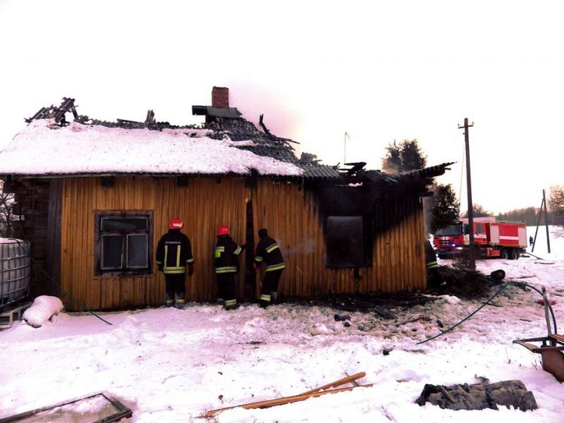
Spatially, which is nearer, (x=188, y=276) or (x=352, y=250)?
(x=188, y=276)

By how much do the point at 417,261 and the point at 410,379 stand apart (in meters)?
5.99

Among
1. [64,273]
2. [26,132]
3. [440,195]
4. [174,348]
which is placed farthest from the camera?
[440,195]

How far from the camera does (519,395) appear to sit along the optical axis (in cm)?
314

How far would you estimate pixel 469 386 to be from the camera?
336 cm

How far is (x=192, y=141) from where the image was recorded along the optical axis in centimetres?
902

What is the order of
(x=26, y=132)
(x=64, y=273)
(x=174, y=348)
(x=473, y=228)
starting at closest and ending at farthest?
(x=174, y=348) < (x=64, y=273) < (x=26, y=132) < (x=473, y=228)

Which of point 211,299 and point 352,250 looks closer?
point 211,299

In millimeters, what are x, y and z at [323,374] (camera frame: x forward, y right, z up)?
(4090, 542, -2101)

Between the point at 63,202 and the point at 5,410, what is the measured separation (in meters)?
4.97

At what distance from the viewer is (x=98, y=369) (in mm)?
4172

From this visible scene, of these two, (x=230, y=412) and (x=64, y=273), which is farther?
(x=64, y=273)

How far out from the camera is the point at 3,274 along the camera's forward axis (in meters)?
5.75

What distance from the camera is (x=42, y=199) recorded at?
23.9 ft

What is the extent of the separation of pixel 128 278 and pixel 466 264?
17.5m

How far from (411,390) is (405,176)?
6.00 meters

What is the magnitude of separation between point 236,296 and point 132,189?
359 cm

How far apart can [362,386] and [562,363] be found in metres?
2.31

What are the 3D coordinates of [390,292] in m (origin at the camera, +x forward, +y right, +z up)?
(8.95, 3.08, -2.28)

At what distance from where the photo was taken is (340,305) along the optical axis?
743cm

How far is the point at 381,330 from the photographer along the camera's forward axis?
5.71 metres

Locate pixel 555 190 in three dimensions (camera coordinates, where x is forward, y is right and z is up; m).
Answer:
(38.19, 32.99, 2.51)

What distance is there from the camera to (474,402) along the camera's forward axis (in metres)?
3.10
